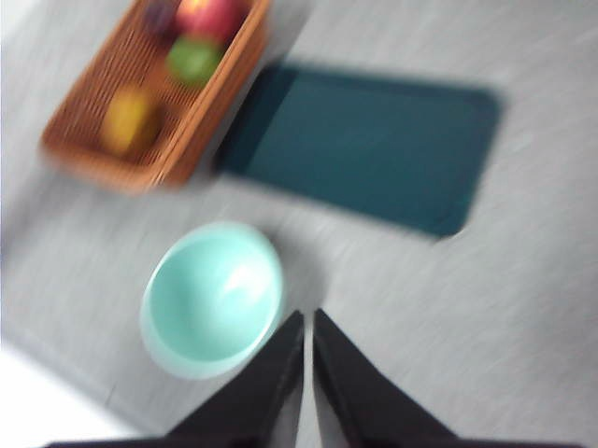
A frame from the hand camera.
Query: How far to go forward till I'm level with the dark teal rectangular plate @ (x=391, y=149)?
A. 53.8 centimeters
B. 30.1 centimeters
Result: B
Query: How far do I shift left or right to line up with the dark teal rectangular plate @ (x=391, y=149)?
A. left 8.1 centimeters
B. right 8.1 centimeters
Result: B
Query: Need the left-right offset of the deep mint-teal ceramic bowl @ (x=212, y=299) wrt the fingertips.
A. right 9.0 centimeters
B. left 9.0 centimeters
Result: B
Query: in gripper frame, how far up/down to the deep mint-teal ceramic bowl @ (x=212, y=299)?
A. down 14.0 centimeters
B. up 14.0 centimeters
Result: A
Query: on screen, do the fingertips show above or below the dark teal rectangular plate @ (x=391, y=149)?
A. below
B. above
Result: A
